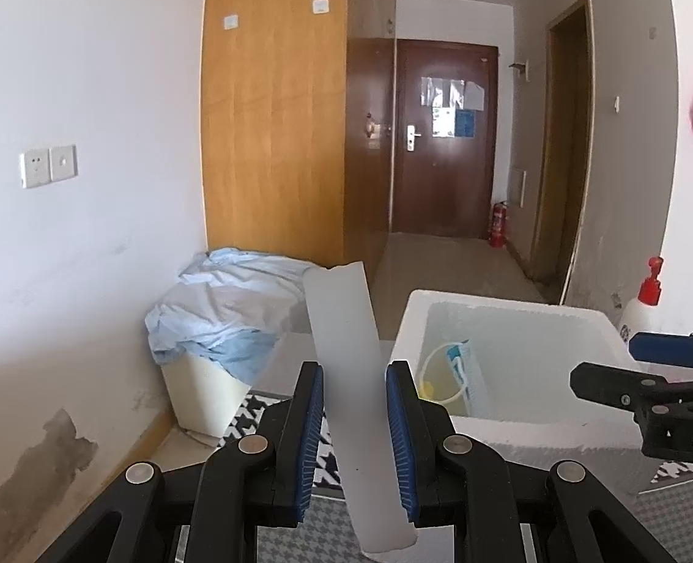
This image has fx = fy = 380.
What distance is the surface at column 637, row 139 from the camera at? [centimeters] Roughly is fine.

119 cm from the camera.

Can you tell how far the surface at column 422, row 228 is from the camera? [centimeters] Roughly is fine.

382 cm, roughly.

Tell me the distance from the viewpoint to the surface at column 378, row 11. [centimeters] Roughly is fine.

Estimated at 184 cm.

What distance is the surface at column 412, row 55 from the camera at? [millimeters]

Approximately 3181 mm.

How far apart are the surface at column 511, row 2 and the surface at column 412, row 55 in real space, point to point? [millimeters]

It comes to 1215 mm.

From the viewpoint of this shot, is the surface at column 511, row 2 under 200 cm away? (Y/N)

N.

